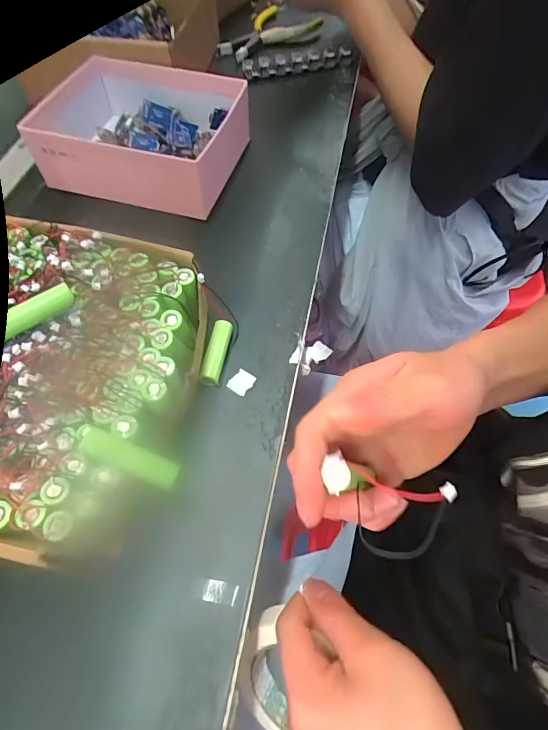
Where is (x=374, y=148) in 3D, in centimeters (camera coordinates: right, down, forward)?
(15.2, -32.7, 60.9)

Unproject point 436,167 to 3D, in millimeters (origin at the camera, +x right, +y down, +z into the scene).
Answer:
(199, -242, 493)

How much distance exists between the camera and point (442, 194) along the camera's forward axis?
49.4 cm

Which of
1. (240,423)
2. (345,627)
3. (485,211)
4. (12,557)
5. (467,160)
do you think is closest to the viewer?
(12,557)

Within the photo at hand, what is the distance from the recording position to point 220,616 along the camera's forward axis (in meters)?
0.220

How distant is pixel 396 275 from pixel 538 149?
0.711ft

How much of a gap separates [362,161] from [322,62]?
17.3 cm

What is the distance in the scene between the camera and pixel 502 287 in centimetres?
68.1

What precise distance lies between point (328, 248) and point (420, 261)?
0.133 meters

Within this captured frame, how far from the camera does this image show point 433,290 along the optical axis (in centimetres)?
60.4

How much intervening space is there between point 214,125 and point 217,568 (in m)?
0.395

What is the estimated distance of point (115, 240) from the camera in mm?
284

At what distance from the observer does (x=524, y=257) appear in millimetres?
669

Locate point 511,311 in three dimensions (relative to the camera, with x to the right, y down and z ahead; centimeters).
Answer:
(41.4, -9.4, 70.4)

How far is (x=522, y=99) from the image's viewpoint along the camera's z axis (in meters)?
0.425

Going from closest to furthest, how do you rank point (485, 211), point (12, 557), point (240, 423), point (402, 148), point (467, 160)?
point (12, 557), point (240, 423), point (467, 160), point (485, 211), point (402, 148)

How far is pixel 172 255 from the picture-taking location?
281mm

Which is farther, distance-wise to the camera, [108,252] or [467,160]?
[467,160]

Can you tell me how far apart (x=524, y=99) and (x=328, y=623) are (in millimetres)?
525

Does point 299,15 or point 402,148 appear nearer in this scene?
point 299,15

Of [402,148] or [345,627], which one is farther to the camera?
[402,148]

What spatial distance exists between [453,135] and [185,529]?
0.512m

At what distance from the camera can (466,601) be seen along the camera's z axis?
295 mm
